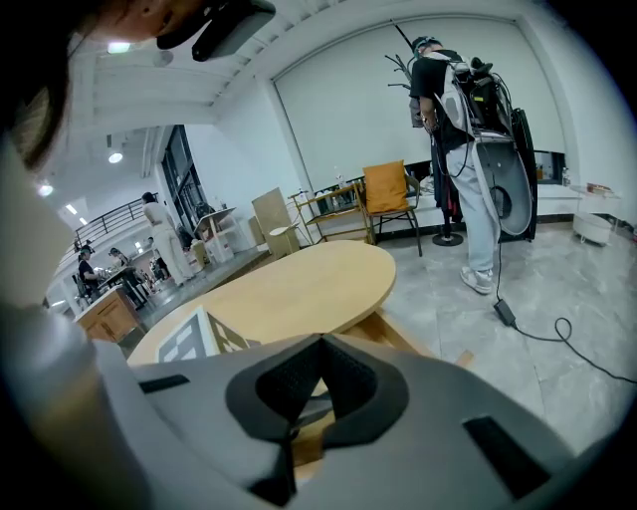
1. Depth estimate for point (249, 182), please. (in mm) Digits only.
2115
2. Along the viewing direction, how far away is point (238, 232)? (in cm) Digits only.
245.2
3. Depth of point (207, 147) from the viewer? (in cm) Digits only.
211.2
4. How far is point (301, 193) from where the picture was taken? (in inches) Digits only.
59.8
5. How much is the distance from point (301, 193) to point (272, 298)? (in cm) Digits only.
138.2
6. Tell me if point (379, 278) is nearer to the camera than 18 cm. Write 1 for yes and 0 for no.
0
